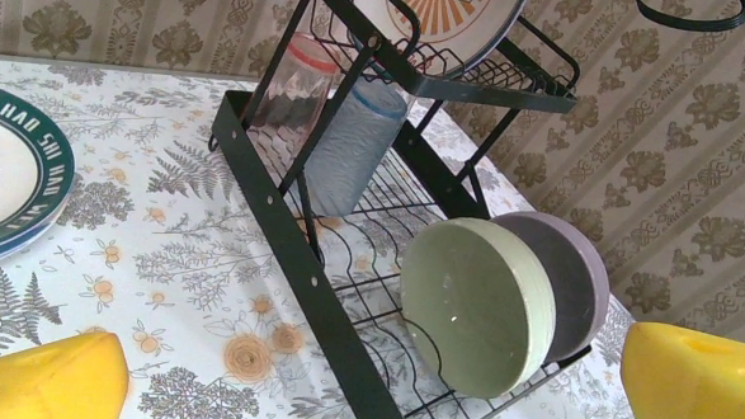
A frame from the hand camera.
The pinkish tumbler is the target; the vertical direction the cream-green bowl near (x=477, y=304) needs to travel in the image is up.
Taking the cream-green bowl near (x=477, y=304) as reference, the pinkish tumbler appears on the left side in the photo.
In the image, the sideways direction away from the lilac bowl near (x=573, y=272) for the gripper is left.
The lilac bowl near (x=573, y=272) is the target; the vertical direction the pinkish tumbler needs to travel in the image is down.
